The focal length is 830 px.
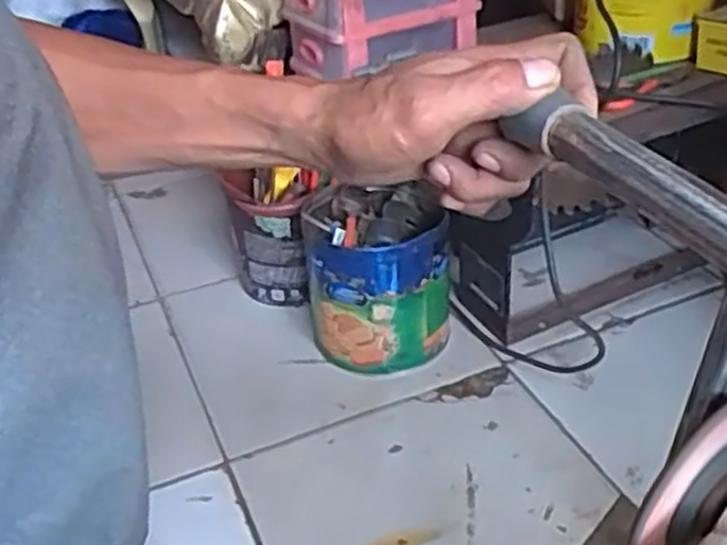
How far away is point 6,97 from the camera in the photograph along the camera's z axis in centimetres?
34.0

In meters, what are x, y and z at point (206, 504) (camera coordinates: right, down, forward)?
(-0.138, 0.204, 0.733)

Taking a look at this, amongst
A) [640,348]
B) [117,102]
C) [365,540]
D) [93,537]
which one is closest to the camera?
[117,102]

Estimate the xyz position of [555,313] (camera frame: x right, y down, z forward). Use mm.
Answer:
(212, 45, 913)

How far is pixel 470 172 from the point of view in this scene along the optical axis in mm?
416

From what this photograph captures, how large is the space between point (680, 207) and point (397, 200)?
588mm

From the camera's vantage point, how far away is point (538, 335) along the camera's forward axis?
88.2 centimetres

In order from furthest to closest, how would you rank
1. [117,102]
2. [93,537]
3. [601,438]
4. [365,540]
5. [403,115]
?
1. [601,438]
2. [365,540]
3. [93,537]
4. [117,102]
5. [403,115]

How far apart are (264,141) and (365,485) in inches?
16.55

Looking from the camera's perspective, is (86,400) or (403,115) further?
(86,400)

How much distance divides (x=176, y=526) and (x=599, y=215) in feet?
1.875

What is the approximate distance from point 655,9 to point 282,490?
23.74 inches

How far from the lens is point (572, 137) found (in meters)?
0.350

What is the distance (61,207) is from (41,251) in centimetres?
2.3

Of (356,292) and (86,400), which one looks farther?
(356,292)

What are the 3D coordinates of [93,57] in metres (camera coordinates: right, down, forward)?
(-0.136, -0.109, 0.424)

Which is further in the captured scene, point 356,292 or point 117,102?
point 356,292

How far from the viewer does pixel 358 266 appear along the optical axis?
2.581ft

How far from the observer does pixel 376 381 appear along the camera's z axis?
0.854 m

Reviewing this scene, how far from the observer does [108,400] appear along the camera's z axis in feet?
1.432

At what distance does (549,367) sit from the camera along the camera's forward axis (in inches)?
33.45

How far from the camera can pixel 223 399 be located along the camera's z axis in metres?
0.855

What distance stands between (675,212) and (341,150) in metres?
0.159
